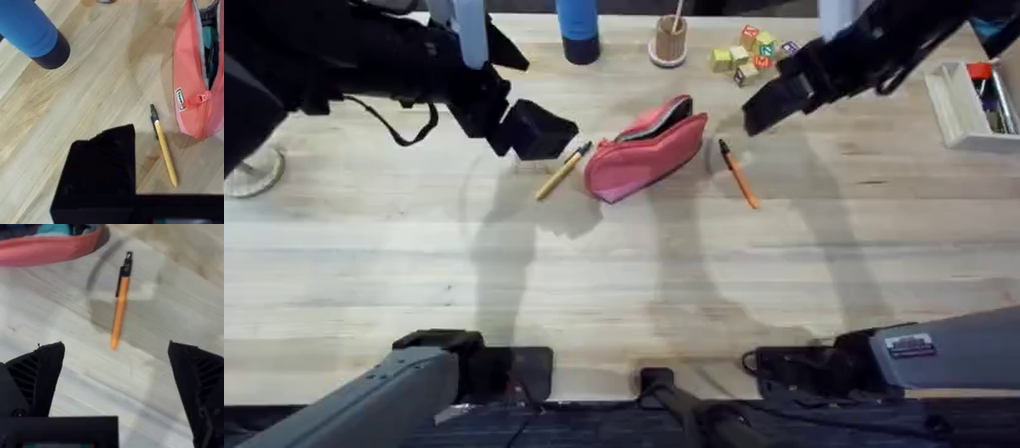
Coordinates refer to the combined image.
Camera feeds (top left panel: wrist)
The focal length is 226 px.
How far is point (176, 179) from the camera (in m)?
0.381
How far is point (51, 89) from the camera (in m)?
0.444
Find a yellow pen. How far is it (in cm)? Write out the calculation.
Location: (165, 154)
Endpoints: (150, 104), (176, 187)
Size in pixels = sqrt((176 - 150)^2 + (187 - 104)^2) = 87 px
Physical size: about 14.8 cm
Depth = focal length * physical size / size in pixels = 226 * 14.8 / 87 = 38.4 cm
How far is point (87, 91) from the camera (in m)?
0.434
